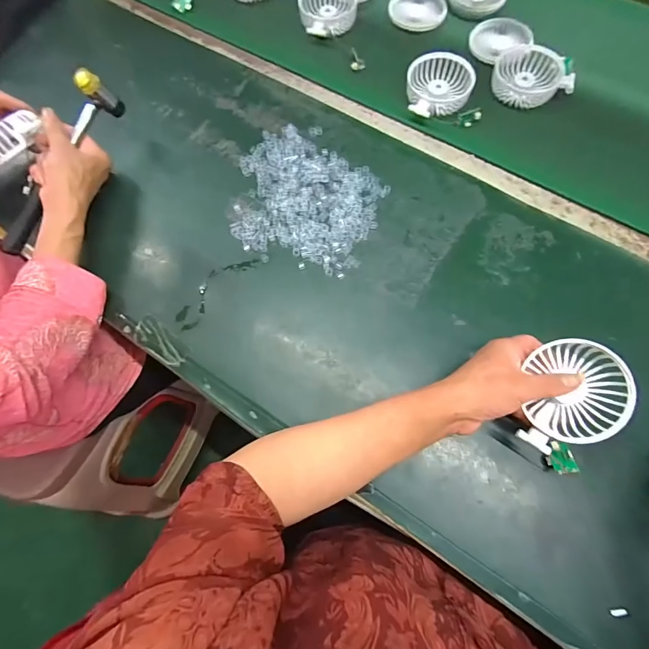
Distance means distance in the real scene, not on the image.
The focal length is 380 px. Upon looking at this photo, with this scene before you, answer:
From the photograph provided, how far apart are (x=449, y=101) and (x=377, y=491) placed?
0.52 meters

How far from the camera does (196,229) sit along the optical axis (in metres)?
0.49

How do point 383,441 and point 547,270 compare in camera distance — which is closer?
point 383,441

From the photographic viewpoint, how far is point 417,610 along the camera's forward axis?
0.27 m

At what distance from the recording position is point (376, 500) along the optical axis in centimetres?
37.8

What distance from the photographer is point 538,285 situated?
435 millimetres

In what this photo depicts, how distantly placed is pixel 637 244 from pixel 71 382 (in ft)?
2.41

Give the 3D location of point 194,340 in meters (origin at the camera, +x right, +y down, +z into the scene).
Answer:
(-0.153, 0.019, 0.445)

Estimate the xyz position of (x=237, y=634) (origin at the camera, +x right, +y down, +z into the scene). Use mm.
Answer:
(-47, 168, 205)

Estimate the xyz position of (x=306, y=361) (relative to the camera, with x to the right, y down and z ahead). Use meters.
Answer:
(-0.020, 0.043, 0.430)

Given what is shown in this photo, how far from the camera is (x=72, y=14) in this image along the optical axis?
62.9 cm

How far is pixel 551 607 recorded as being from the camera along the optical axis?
34.2 centimetres

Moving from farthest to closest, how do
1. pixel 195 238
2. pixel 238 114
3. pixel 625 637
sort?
1. pixel 238 114
2. pixel 195 238
3. pixel 625 637

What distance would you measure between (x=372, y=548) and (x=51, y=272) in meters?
0.43

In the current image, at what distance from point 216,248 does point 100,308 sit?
0.494 ft

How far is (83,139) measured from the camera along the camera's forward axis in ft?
1.53

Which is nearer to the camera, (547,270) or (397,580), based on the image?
(397,580)

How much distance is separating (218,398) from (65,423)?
0.920ft

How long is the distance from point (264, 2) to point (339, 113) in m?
0.28

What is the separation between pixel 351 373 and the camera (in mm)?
421

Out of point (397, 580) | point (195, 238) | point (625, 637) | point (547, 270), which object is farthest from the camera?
point (195, 238)

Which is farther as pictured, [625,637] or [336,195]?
[336,195]

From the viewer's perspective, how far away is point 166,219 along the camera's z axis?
1.652 ft
